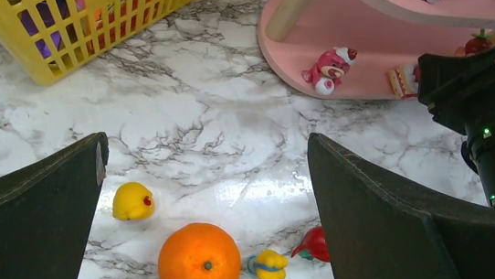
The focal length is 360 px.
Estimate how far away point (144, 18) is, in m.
0.429
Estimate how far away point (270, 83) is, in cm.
47.2
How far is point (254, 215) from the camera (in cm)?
39.9
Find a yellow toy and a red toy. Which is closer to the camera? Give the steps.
Yellow toy: at (132, 198), depth ≈ 32.7 cm
Red toy: at (325, 74), depth ≈ 42.2 cm
Comparison: 32.7 < 42.2
Answer: yellow toy
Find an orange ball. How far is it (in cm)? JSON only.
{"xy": [199, 260], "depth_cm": 30.4}
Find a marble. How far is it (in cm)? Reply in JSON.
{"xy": [204, 125], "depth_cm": 42.8}
